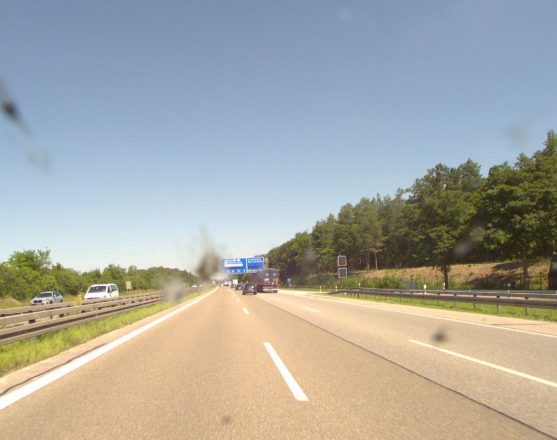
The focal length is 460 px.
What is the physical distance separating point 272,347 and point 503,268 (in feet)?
205

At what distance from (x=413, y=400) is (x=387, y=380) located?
126 centimetres

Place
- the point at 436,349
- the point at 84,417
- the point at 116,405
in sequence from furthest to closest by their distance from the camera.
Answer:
the point at 436,349 → the point at 116,405 → the point at 84,417

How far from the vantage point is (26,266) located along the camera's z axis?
73777mm

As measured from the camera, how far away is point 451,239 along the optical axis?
5857 centimetres

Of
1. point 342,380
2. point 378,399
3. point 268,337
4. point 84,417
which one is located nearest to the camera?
point 84,417

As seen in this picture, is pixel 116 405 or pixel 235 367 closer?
pixel 116 405

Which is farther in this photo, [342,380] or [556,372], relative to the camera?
[556,372]

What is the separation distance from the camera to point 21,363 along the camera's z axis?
816 cm

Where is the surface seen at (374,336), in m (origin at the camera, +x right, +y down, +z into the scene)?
(2.56, 3.17, 12.81)

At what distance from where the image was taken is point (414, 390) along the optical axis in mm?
6393

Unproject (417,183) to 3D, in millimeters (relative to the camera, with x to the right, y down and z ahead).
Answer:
(16884, -4160, 61015)

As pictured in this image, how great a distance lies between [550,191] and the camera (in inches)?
1941

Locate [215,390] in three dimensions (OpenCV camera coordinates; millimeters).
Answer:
(-912, 2391, 6292)

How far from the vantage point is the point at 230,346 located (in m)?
10.8

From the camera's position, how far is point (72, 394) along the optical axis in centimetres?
599

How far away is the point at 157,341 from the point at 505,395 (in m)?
8.44

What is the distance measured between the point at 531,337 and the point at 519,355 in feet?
11.3

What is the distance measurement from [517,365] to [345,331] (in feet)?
19.8

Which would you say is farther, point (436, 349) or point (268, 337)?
point (268, 337)

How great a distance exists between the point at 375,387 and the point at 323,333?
700 cm

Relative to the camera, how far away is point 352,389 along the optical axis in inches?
251

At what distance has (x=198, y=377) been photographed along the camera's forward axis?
23.6 ft
